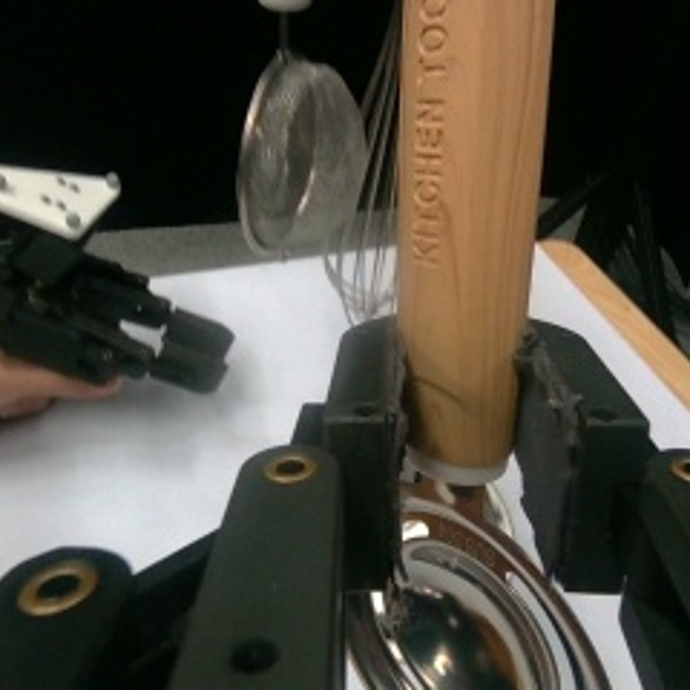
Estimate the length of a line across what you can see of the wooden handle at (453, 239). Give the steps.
Actual size ≈ 1.9 cm
Edges: (400, 237), (532, 242)
Apparent size = sqrt((532 - 400)^2 + (242 - 237)^2) = 132 px
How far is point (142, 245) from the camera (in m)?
1.435
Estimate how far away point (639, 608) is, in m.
0.073
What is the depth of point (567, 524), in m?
0.079
